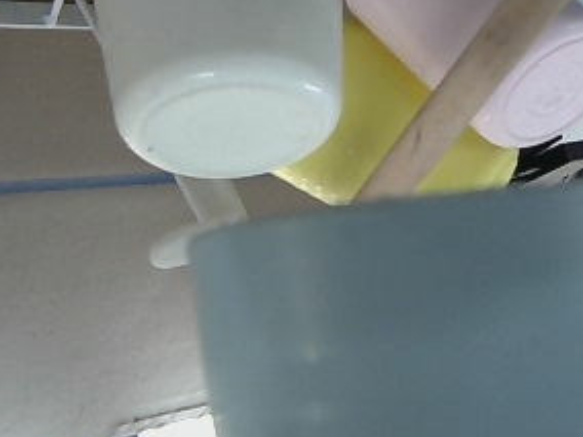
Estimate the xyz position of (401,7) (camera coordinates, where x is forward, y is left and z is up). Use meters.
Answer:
(0.313, -0.037, 0.071)

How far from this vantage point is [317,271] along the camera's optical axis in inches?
4.02

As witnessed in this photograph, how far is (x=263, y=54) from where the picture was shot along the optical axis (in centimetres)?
22.2

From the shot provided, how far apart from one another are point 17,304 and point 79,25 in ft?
0.845

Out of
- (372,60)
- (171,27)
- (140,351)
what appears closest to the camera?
(171,27)

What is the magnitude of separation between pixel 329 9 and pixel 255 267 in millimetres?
143

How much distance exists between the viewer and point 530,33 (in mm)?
231

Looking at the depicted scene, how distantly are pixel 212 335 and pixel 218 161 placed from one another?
5.36 inches

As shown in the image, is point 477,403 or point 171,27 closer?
point 477,403

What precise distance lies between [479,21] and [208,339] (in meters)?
0.197

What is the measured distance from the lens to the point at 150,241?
24.13 inches

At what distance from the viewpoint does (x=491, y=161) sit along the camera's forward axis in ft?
1.085

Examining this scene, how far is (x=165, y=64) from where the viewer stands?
0.733 ft

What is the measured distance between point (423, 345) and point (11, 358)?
24.32 inches

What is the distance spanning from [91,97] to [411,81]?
189 mm

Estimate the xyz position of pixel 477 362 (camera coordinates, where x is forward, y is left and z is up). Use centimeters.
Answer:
(9.7, -1.9, -1.5)

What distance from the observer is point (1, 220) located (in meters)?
0.531

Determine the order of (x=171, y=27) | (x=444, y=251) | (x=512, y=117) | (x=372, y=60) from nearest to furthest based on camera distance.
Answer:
1. (x=444, y=251)
2. (x=171, y=27)
3. (x=512, y=117)
4. (x=372, y=60)

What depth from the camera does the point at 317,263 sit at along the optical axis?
0.335 feet

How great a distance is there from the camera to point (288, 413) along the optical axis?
0.354 ft

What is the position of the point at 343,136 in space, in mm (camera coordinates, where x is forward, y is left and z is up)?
(345, -19, 30)

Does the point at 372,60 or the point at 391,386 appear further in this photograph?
the point at 372,60

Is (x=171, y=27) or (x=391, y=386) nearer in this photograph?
(x=391, y=386)
